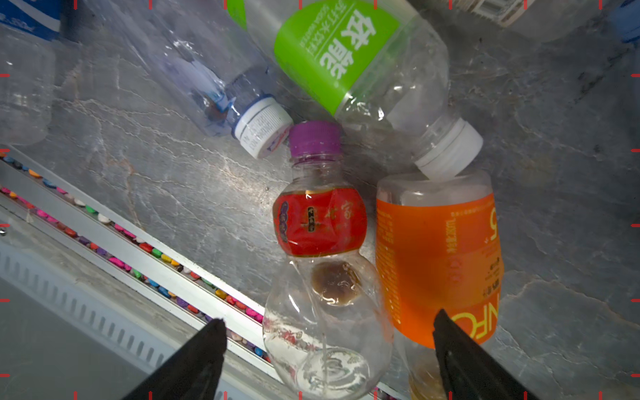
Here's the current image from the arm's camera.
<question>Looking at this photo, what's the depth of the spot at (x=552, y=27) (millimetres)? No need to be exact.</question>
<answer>111 millimeters</answer>
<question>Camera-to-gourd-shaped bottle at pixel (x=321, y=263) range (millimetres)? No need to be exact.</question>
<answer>127 millimeters</answer>
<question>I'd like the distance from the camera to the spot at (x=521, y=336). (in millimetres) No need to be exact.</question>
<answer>170 millimeters</answer>
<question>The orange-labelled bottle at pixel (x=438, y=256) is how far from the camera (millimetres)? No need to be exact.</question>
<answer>115 millimeters</answer>
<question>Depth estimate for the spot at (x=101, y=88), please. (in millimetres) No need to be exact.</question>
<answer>191 millimeters</answer>
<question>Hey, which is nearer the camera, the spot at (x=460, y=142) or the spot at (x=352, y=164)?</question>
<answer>the spot at (x=460, y=142)</answer>
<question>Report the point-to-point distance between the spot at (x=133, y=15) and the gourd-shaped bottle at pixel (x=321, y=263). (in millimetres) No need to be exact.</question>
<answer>151 millimeters</answer>
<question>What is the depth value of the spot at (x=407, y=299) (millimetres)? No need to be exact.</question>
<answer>130 millimeters</answer>
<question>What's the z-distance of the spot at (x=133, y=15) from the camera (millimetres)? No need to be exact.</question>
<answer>122 millimeters</answer>
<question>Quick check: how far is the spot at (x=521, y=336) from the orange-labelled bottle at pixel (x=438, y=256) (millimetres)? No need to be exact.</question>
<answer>126 millimeters</answer>
